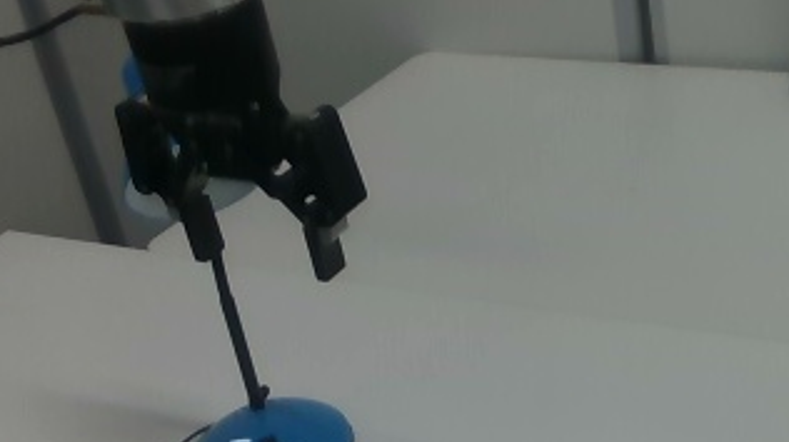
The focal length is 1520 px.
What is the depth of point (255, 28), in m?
0.821
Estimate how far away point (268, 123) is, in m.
0.838
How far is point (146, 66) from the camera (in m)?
0.816
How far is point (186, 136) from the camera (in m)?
0.869
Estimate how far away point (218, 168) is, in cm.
87.3
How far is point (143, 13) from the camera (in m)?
0.785
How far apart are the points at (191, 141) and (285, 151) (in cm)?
5.3
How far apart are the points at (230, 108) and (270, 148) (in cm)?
3.4
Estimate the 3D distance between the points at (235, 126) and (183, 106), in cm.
3.5
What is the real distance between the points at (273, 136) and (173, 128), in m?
0.071
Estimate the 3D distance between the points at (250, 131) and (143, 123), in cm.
8.3
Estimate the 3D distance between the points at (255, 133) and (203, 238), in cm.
10.8
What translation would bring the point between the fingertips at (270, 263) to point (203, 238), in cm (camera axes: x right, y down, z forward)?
-4.3, -1.6, 0.7
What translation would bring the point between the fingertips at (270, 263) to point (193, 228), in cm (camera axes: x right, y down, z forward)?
-4.6, -2.1, -0.2
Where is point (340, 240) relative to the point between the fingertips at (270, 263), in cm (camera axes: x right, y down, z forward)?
4.8, -1.0, -3.3
